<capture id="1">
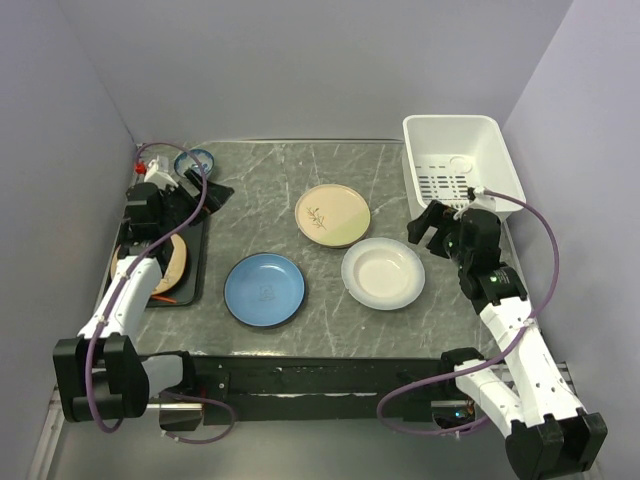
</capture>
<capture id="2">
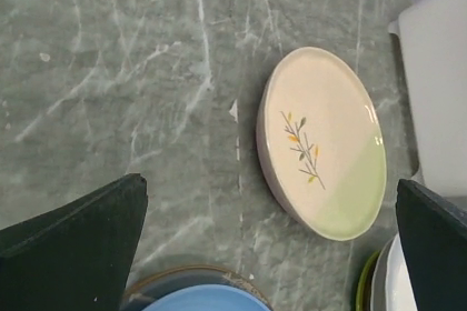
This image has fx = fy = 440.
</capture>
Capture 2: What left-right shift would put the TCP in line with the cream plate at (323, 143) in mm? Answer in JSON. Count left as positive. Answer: {"left_mm": -41}
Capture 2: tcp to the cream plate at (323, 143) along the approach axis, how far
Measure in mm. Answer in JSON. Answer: {"result_mm": 207}
